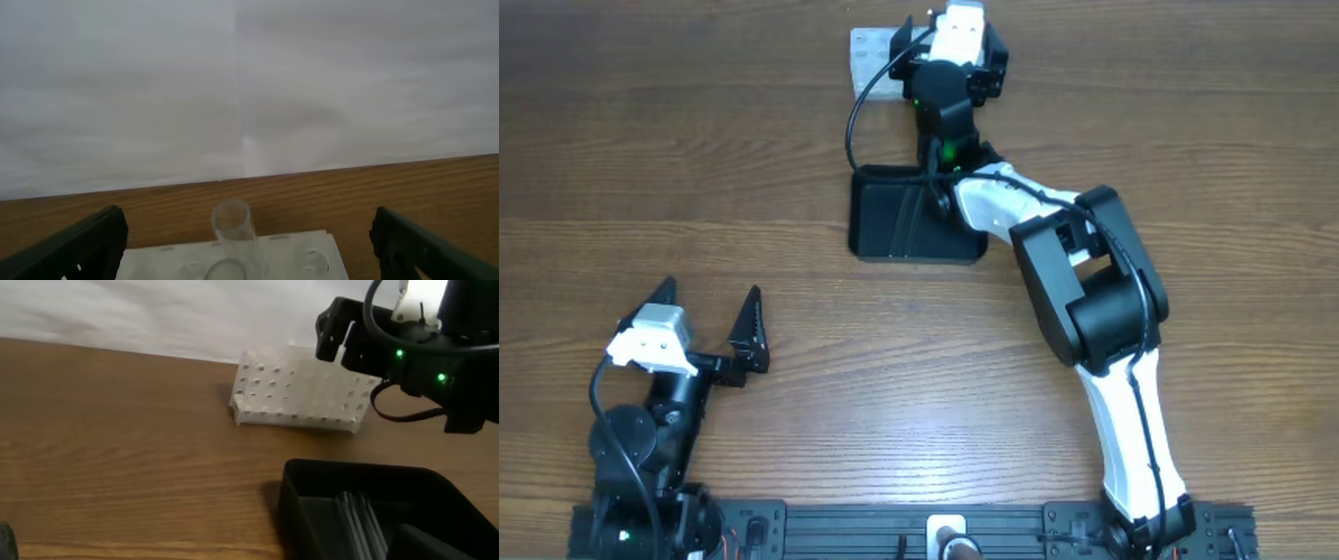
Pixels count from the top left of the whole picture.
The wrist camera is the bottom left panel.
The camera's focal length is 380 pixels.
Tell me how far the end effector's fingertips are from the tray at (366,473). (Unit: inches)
13.3 in
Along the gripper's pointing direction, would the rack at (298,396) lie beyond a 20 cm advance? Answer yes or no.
Yes
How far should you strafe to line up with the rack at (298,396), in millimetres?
Right: 106 mm
